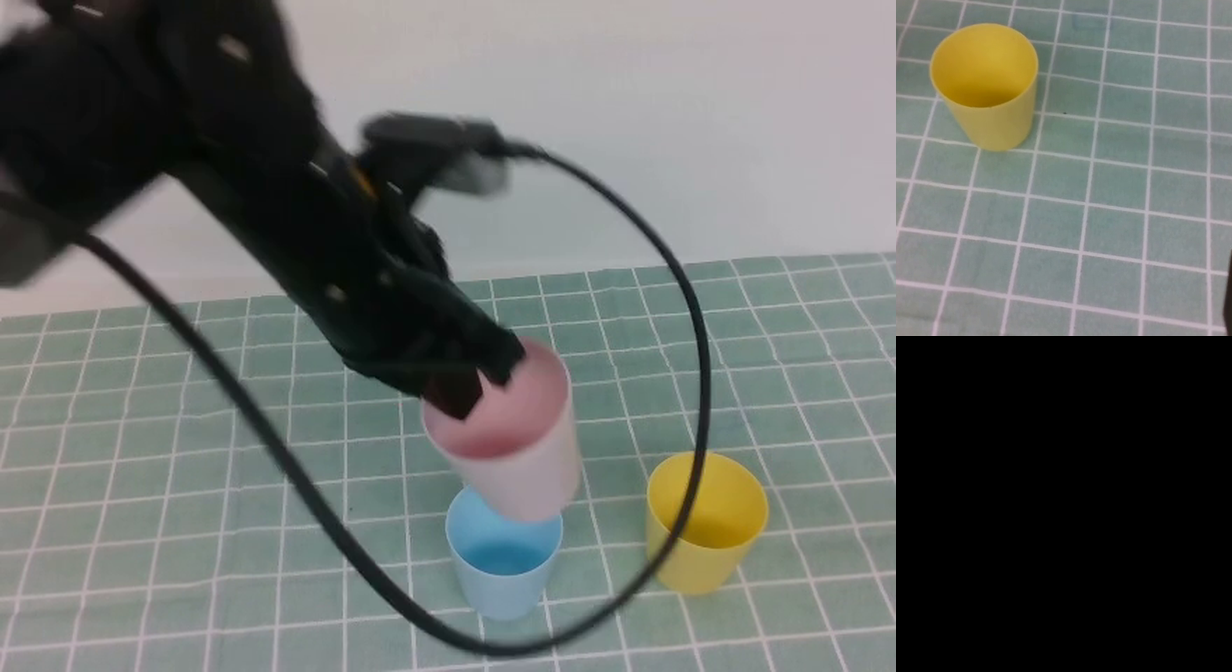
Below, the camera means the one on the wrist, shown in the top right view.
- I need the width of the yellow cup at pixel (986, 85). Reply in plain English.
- To grasp the yellow cup at pixel (986, 85), the gripper must open about 7.6 centimetres.
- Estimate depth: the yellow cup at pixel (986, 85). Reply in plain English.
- The estimated depth of the yellow cup at pixel (986, 85) from the camera is 43.6 centimetres.
